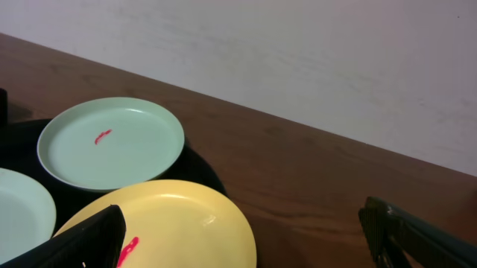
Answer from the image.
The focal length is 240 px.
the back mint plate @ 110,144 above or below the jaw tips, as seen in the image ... above
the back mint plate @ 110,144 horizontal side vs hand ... left
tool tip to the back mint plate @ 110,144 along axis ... 23.4 cm
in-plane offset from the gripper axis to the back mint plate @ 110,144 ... left 18.2 cm and down 8.6 cm
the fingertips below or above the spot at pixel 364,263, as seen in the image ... above
